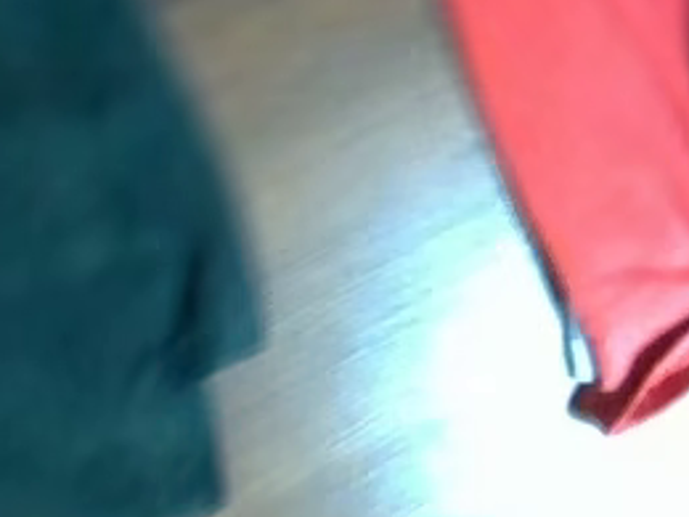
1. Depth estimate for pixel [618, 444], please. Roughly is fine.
It's roughly 40 cm from the lens.
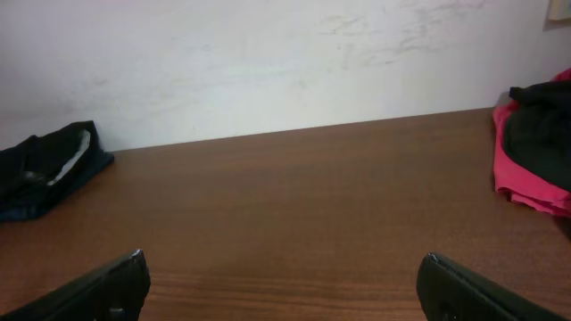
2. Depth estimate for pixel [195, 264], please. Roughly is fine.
It's roughly 35 cm from the lens.
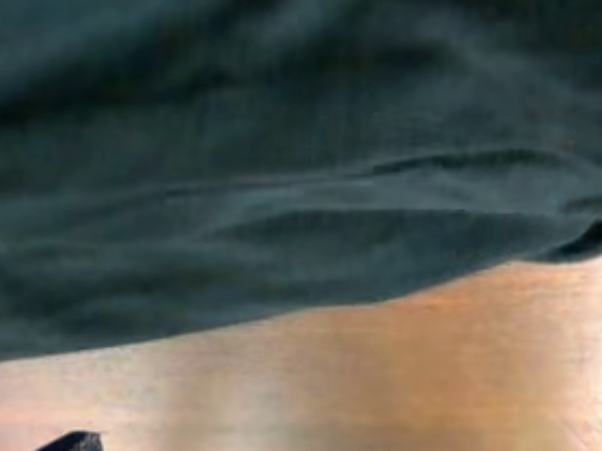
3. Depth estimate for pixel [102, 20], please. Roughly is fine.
It's roughly 19 cm from the lens.
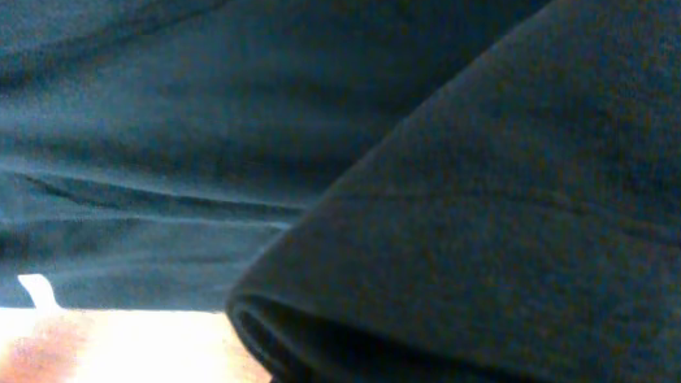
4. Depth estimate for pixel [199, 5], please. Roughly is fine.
It's roughly 17 cm from the lens.
